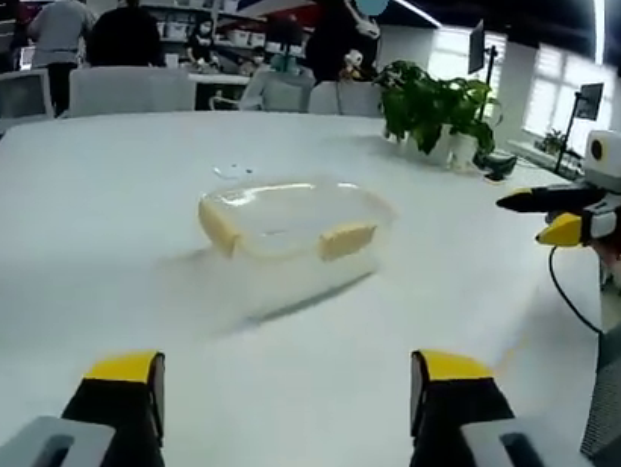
(1) Would a 12 in slot accommodate the container seen at x=291, y=240 widthwise?
A) Yes
B) No
Solution: A
(2) distance from camera to the container seen at x=291, y=240?
A) 2.0 in
B) 4.3 in
C) 9.2 in
Solution: C
